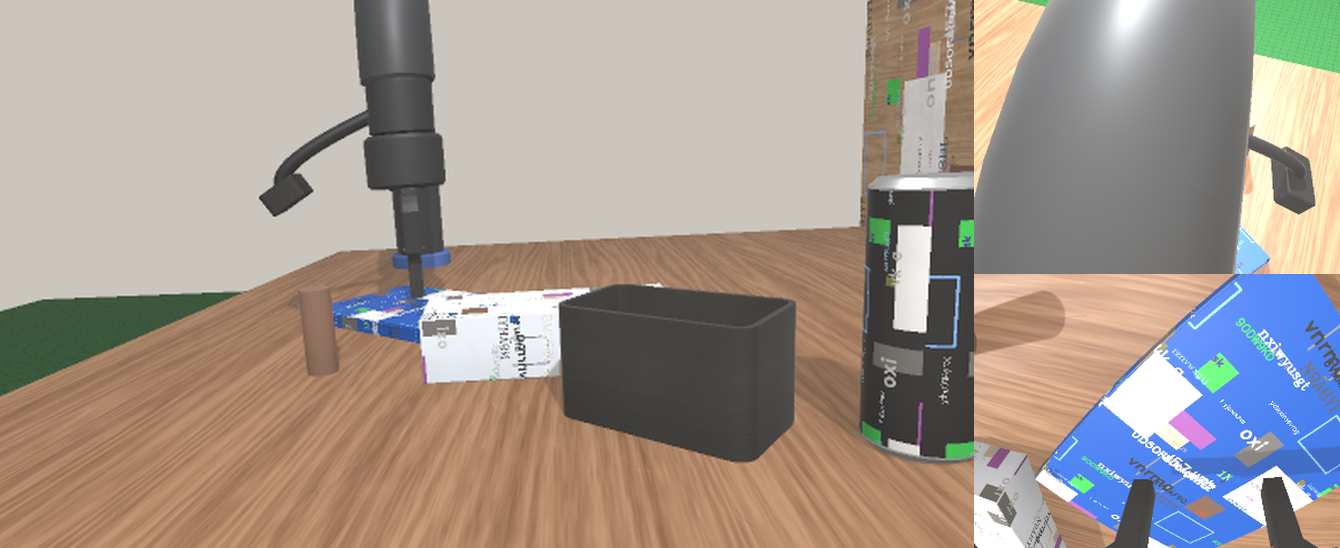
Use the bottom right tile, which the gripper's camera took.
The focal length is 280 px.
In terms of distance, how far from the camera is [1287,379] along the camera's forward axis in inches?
4.39

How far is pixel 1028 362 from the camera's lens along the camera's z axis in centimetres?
14.5

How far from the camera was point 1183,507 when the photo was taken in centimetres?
17.0

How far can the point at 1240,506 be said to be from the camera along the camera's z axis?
0.163 m

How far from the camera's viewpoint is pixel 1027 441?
0.180m

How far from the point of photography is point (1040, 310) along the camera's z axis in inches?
5.00

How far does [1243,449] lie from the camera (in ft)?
0.448

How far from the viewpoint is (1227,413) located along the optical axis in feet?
0.414
